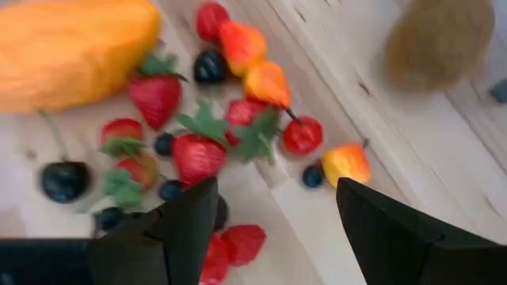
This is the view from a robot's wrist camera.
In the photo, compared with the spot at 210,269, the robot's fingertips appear higher.
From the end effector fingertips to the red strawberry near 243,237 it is 2.1 in.
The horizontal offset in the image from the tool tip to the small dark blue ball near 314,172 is 1.1 in right.
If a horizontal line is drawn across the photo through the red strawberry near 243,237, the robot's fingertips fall above it.
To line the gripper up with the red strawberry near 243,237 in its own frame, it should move 0.6 in left and 1.8 in down.
